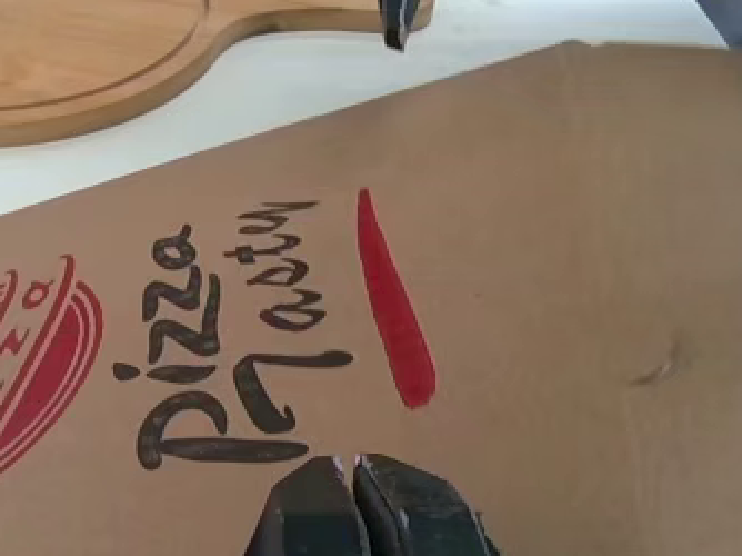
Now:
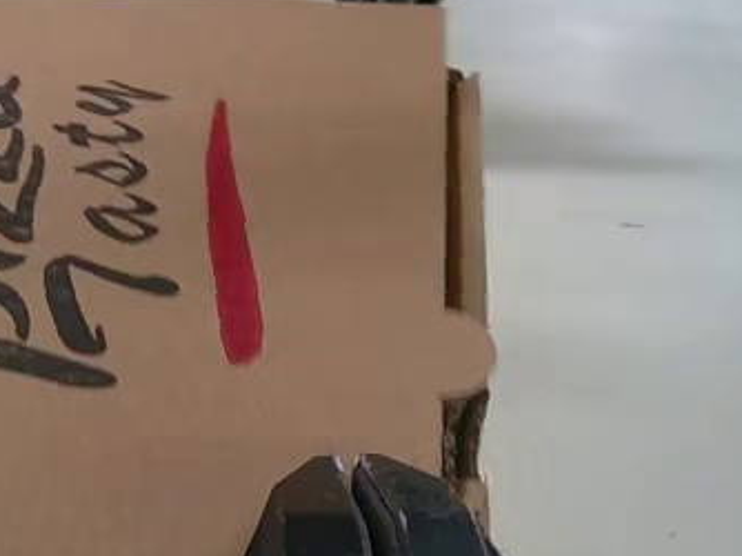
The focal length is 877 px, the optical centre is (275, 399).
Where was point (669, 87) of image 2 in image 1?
hidden
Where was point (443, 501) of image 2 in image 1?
on the gripper
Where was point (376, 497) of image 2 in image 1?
on the gripper
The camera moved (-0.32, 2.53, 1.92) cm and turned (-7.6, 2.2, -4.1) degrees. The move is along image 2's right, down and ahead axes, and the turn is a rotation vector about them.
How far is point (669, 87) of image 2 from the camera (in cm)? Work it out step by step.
Same point in image 1: hidden, so can't triangulate
Estimated depth ≈ 28.4 cm
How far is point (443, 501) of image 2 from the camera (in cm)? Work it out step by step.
Same point in image 1: it moves with the camera, so can't triangulate
Estimated depth ≈ 7.8 cm
